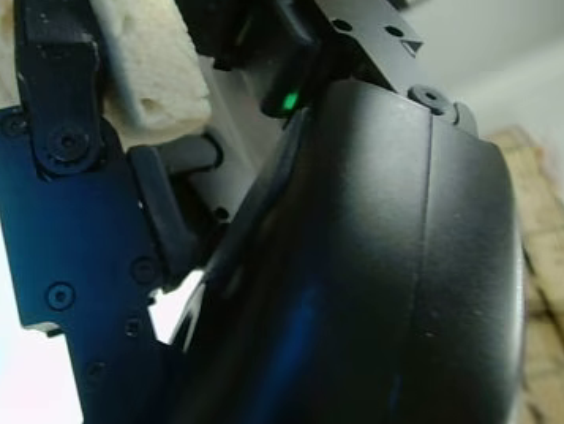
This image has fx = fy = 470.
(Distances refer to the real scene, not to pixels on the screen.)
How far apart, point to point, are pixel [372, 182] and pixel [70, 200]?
4 centimetres.
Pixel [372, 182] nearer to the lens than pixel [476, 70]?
Yep.
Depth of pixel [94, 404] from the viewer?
6 centimetres.
